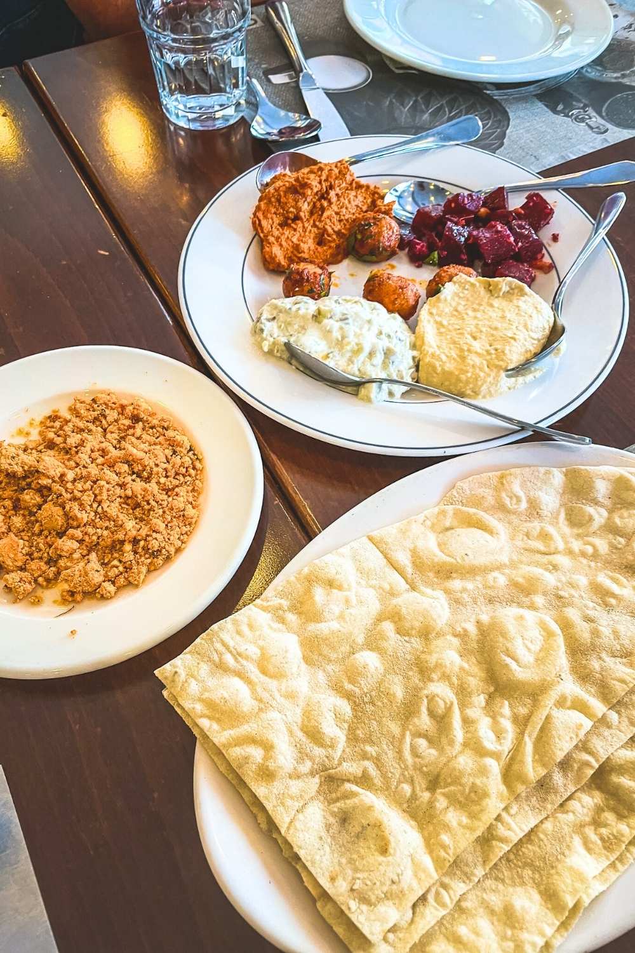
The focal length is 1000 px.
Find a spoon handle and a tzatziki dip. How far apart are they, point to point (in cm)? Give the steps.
Spoon handle: pixel (496, 415), depth ≈ 54.2 cm
Tzatziki dip: pixel (343, 338), depth ≈ 56.8 cm
Difference across the image ≈ 9.4 cm
Depth difference = 56.8 - 54.2 = 2.6 cm
Distance = √(difference across the image² + depth difference²) = √(9.4² + 2.6²) = 9.8 cm
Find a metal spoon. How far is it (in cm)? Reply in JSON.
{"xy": [356, 381], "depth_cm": 55.8}
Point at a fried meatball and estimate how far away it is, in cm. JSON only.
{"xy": [392, 293], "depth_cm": 60.1}
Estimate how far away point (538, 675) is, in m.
0.447
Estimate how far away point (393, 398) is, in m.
0.570
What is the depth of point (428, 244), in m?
0.649
